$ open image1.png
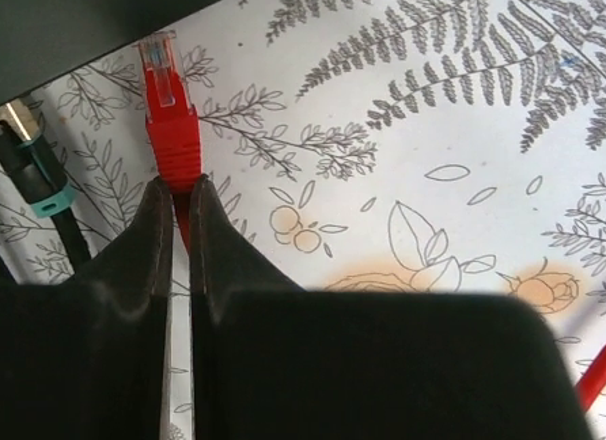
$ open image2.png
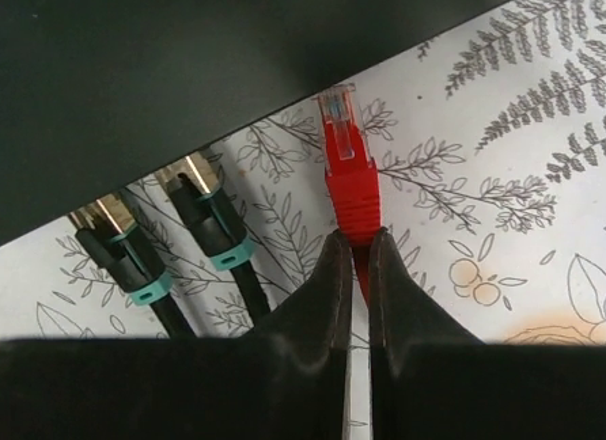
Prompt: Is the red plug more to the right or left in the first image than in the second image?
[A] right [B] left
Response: B

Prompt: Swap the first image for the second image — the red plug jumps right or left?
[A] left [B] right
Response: B

